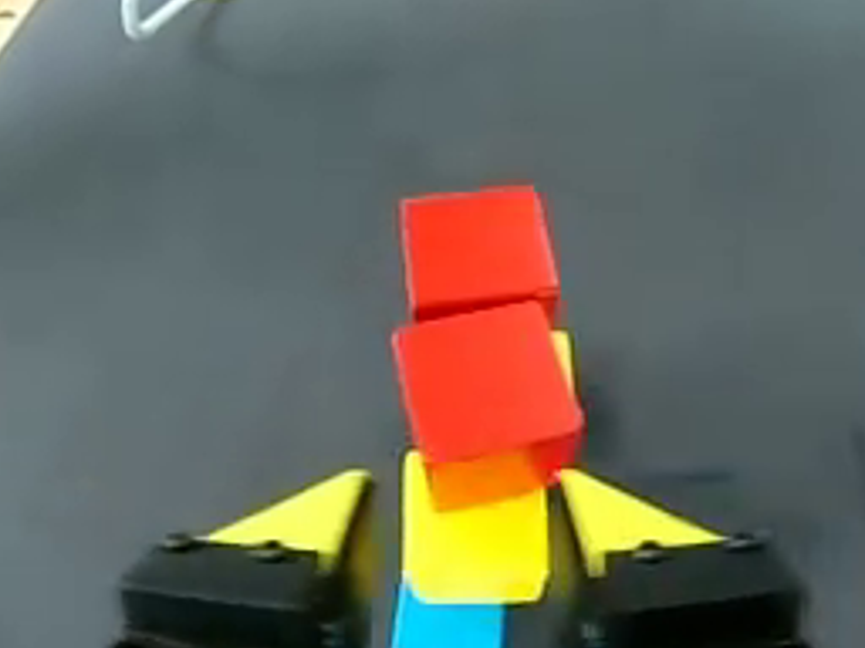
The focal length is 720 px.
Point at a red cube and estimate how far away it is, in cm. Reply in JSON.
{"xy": [478, 248], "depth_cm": 15.1}
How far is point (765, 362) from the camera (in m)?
0.262
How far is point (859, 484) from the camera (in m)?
0.226
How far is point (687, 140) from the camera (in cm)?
34.3
